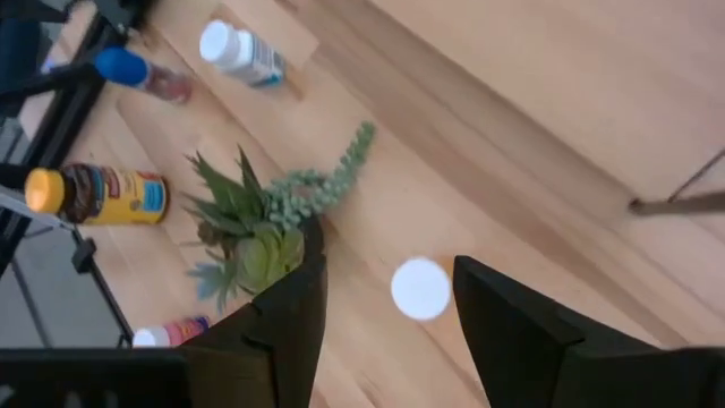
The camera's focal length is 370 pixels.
which is deeper the spot at pixel (x=457, y=349) or the spot at pixel (x=313, y=152)
spot at pixel (x=313, y=152)
Depth estimate for the spot at pixel (x=673, y=39), please. [centimetres] A rough figure will do. Leave out the unit.
23
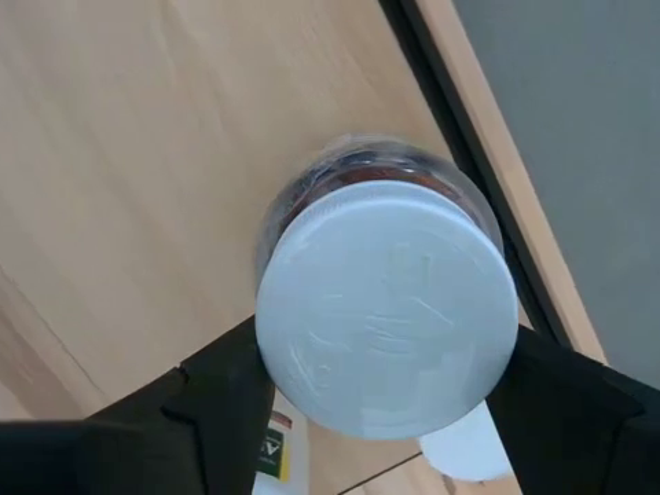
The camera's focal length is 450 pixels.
which is deeper the spot at pixel (x=68, y=90) or the spot at pixel (x=245, y=403)
spot at pixel (x=68, y=90)
Depth estimate for the spot at pixel (x=41, y=301), please. [centimetres] A rough figure will do. Leave out the unit.
21
